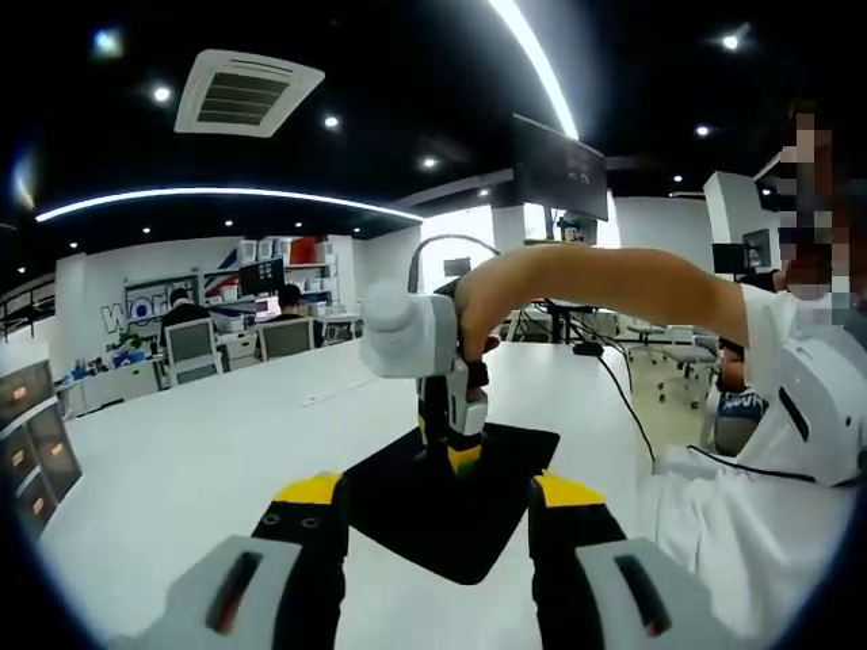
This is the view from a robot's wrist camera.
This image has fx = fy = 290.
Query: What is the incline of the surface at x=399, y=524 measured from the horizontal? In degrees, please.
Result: approximately 0°
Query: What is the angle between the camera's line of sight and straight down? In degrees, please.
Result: approximately 83°
